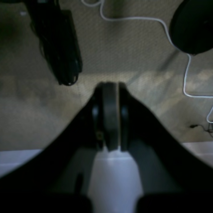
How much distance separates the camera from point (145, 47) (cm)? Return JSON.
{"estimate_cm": 35.7}
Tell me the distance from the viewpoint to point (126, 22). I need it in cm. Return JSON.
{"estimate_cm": 32.2}
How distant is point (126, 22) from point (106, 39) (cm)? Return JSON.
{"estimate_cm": 5.1}
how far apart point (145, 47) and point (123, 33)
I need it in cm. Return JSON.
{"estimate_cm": 6.1}
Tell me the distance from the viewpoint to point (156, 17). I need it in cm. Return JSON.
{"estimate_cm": 31.6}
